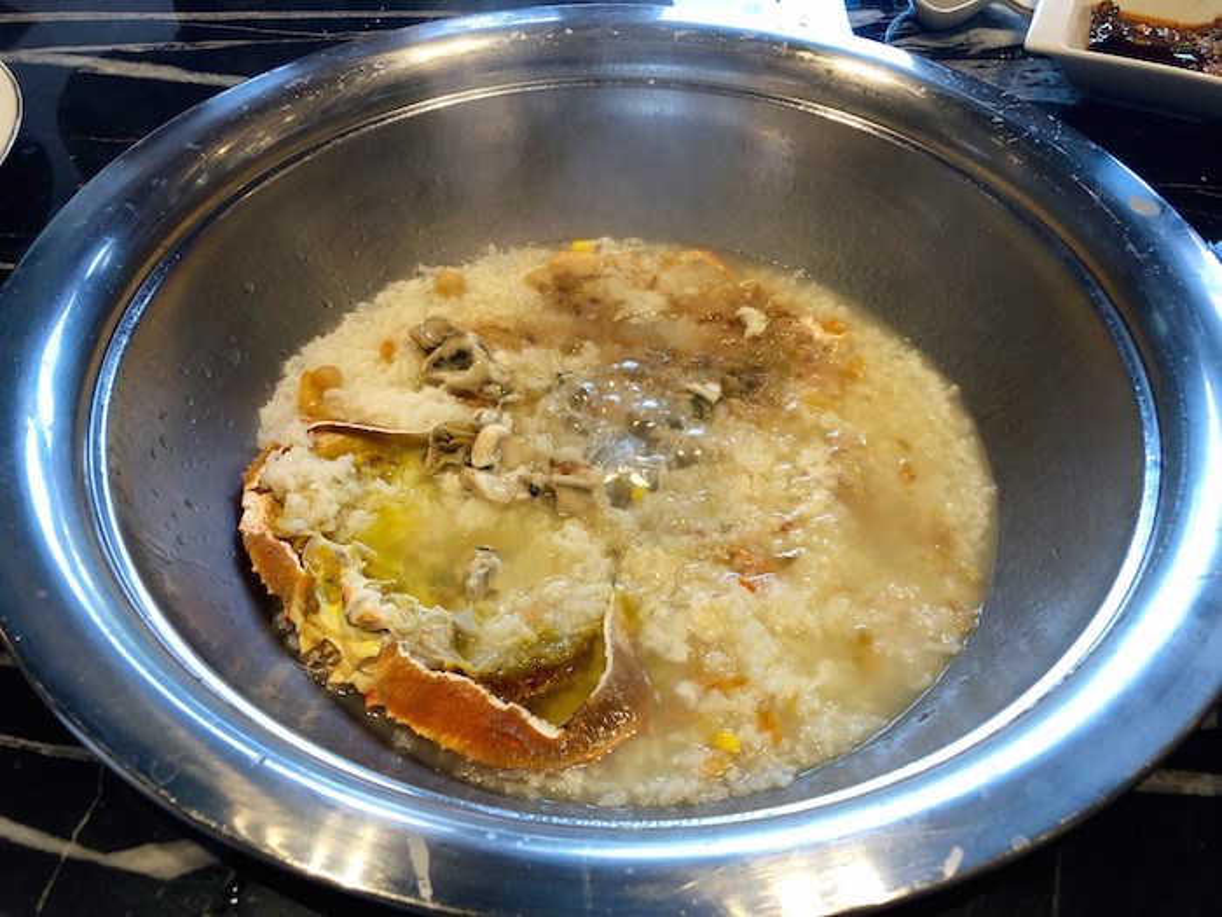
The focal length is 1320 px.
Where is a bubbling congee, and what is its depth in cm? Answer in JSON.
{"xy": [618, 517], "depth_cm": 43.1}
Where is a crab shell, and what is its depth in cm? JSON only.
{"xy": [461, 694], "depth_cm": 37.3}
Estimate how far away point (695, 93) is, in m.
0.502
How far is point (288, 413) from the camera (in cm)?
46.1
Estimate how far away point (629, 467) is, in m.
0.449
